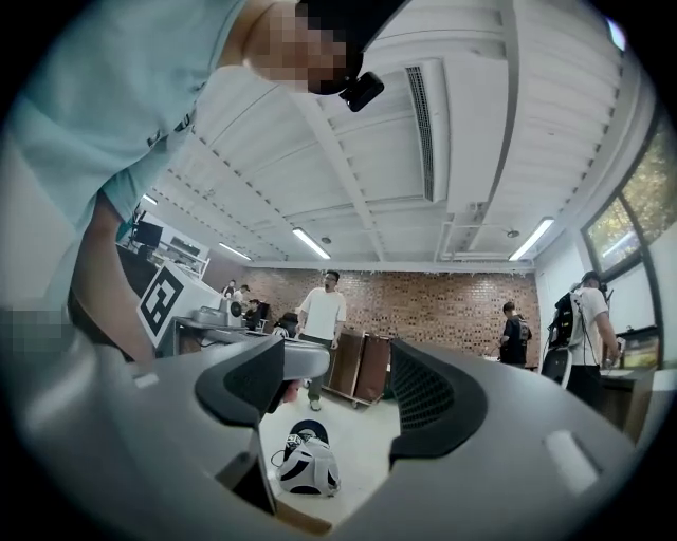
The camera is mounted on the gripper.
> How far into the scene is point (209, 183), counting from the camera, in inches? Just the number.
97.5
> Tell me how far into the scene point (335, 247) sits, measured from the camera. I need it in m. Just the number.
4.160
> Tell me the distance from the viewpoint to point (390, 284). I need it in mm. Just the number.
3540
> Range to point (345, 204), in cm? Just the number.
259.4
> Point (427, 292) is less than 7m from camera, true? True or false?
True.
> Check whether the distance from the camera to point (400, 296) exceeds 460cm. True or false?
False.
